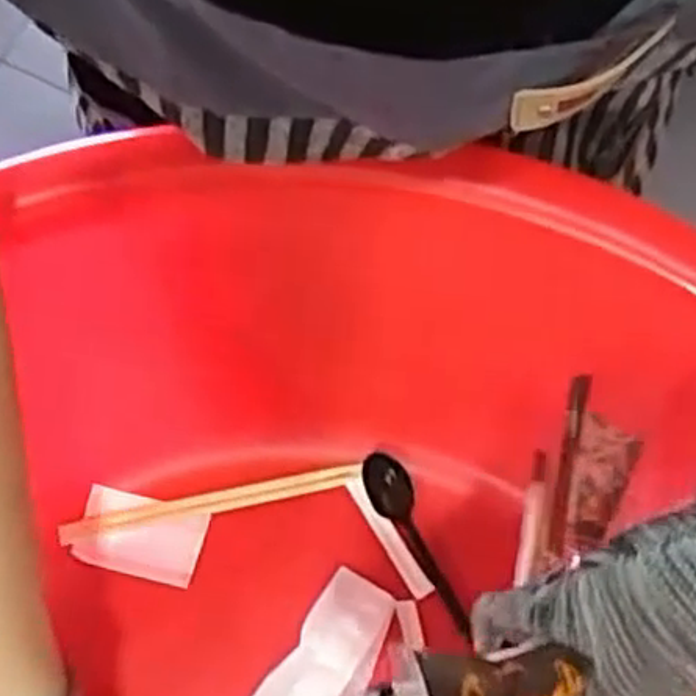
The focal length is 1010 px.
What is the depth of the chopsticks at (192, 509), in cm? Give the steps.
Edge pixels: (58, 532), (361, 469)
Actual size ≈ 19.2 cm
Apparent size = √((361 - 58)² + (532 - 469)²) = 309 px
Depth = focal length × actual size / apparent size = 1010 × 19.2 / 309 = 62.8 cm
